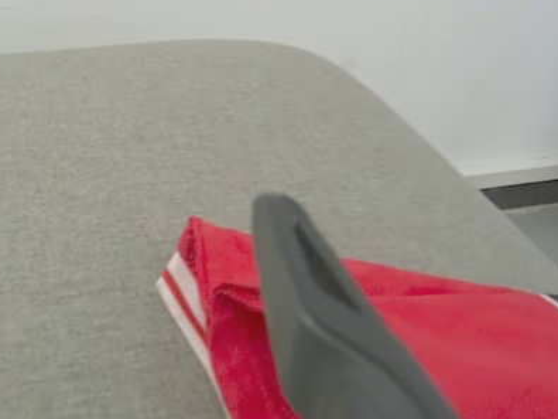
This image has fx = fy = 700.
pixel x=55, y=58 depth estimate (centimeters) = 42.7
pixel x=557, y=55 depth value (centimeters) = 84.7
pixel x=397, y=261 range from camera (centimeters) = 31.4
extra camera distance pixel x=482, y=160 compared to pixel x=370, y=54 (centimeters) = 16.4
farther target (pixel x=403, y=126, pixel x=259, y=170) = pixel x=403, y=126
